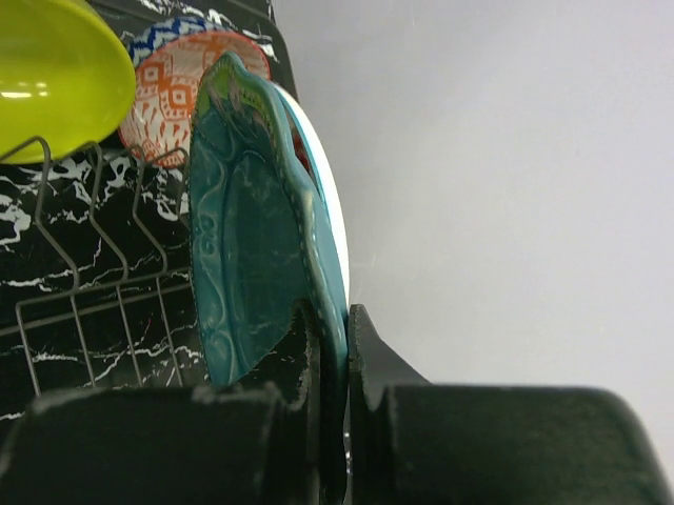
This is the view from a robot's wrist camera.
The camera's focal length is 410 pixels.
Q: How much distance separates the camera from the surface at (229, 257)? In cm, please. Answer in a sentence.
A: The distance between the camera and the surface at (229, 257) comes out to 21.1 centimeters.
Q: How far does the camera sit from the surface at (212, 245)? In cm, please. Answer in a sentence.
A: Measured from the camera, the surface at (212, 245) is 21.6 centimeters away.
Q: What depth would a depth sensor at the camera report for the surface at (521, 52)? In cm, please. Answer in a sentence.
A: The distance between the lens and the surface at (521, 52) is 36.2 centimeters.
Q: Depth reading at the surface at (155, 229)? In cm, please. Answer in a sentence.
A: The camera sees the surface at (155, 229) at a depth of 34.1 centimeters.
Q: Can you tell me which is farther away, the surface at (547, 283) or the surface at (360, 312)? Answer in a sentence.
A: Looking at the surface at (547, 283) and the surface at (360, 312), the one further back is the surface at (547, 283).
Q: From the camera, how far is the surface at (634, 223)? In cm, please. Answer in a sentence.
A: The surface at (634, 223) has a depth from the camera of 33.7 centimeters.
Q: Judging from the image, how far is the surface at (634, 223) from the surface at (547, 283)? In cm, please. Answer in a sentence.
A: Measured point to point, the surface at (634, 223) and the surface at (547, 283) are 8.6 centimeters apart.
